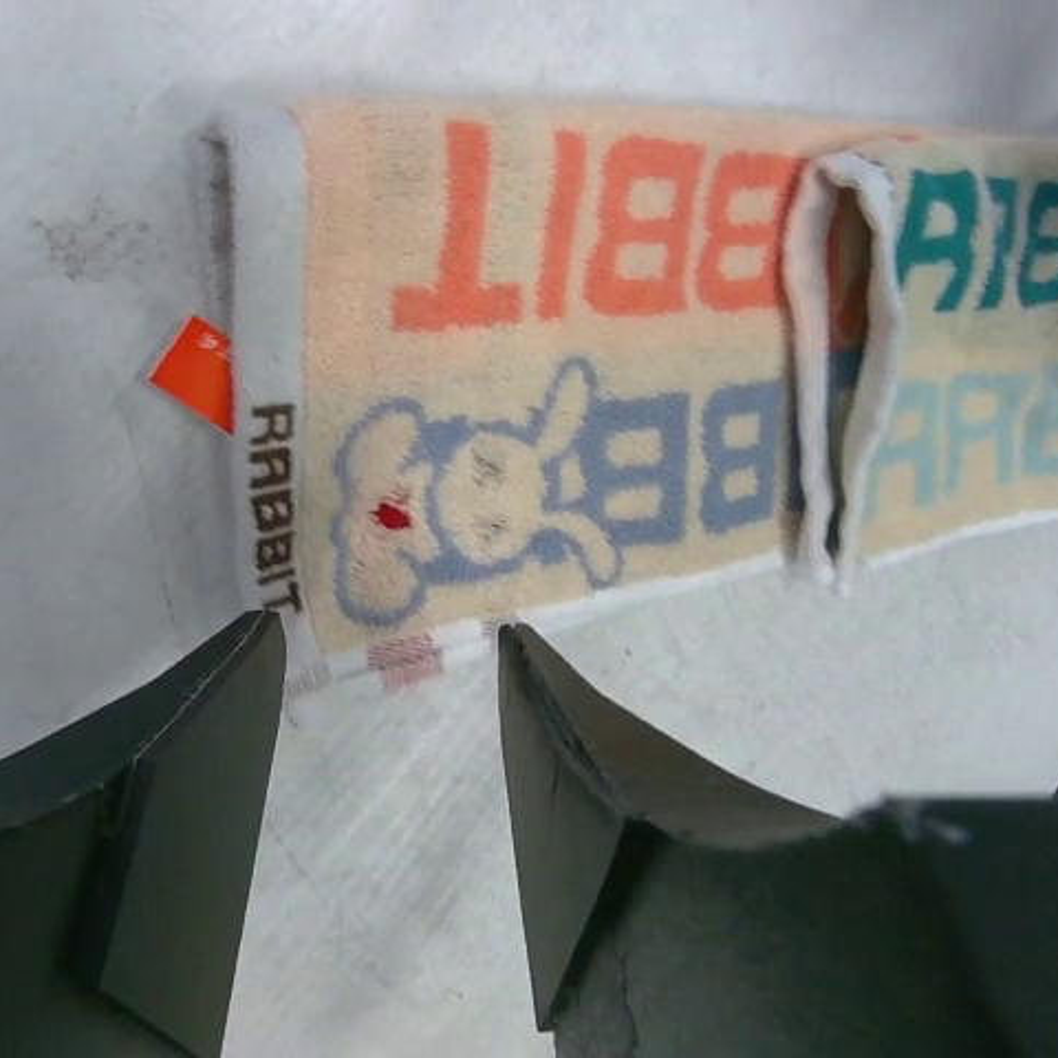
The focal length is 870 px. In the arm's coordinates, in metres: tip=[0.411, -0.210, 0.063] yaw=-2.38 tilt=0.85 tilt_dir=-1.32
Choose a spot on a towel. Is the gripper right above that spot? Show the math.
Towel: at (977, 424)
Where the gripper would land: (292, 583)
Offset right in the image: about 0.231 m
Offset up in the image: about 0.032 m
Image right, in the arm's axes = (cos(yaw), sin(yaw)) = (cos(-2.38), sin(-2.38)) = (-0.724, -0.690)
Image up, in the arm's axes = (-sin(yaw), cos(yaw)) = (0.690, -0.724)
Move = offset right * image right + offset up * image up = 0.231 * (-0.724, -0.690) + 0.032 * (0.690, -0.724) = (-0.145, -0.183) m
Goal = tip + move = (0.411, -0.210) + (-0.145, -0.183) = (0.266, -0.393) m
Distance to move = sqrt((-0.145)^2 + (-0.183)^2) = 0.233 m
Lined up (within 0.02 m)? 0.233 >= 0.02, so no
